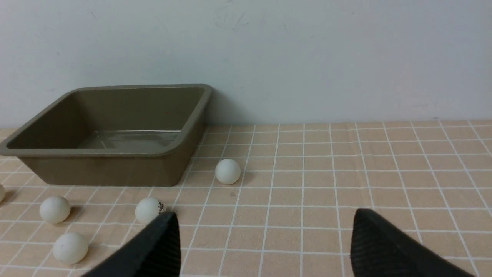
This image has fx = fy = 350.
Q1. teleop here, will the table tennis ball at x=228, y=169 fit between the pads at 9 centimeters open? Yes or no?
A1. Yes.

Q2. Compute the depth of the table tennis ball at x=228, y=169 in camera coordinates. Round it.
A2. 53 centimeters.

